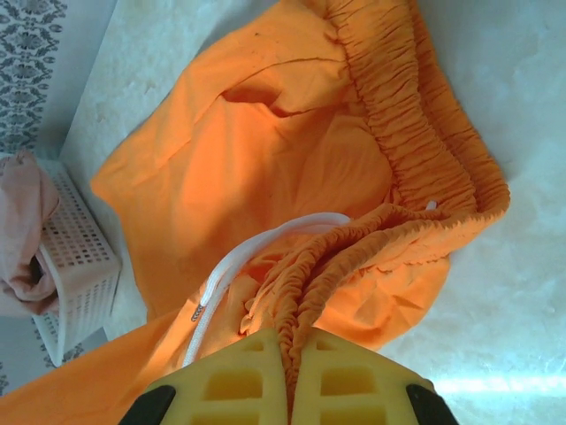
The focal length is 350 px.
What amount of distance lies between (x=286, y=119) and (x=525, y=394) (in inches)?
8.92

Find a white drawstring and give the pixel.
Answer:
(238, 257)

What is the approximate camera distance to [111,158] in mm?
464

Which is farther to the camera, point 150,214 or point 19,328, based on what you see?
point 19,328

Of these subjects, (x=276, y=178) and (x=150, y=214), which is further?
(x=150, y=214)

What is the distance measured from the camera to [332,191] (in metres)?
0.236

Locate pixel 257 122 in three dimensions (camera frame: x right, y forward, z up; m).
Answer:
(-0.019, 0.266, 0.071)

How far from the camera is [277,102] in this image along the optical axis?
0.248 meters

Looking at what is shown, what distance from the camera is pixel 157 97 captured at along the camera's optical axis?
1.298ft

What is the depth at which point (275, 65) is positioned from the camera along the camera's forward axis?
0.776 feet

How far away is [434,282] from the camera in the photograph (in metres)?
0.200

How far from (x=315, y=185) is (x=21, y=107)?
1.828ft

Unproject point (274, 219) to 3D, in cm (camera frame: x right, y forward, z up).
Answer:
(-0.7, 28.4, -0.2)

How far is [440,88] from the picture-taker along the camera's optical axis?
0.192 meters

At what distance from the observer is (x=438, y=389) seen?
23.7 cm

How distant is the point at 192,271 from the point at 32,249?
0.858 feet

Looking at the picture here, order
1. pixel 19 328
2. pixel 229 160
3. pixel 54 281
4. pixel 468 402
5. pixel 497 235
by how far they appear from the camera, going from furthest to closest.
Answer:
1. pixel 19 328
2. pixel 54 281
3. pixel 229 160
4. pixel 468 402
5. pixel 497 235

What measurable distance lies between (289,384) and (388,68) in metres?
0.183
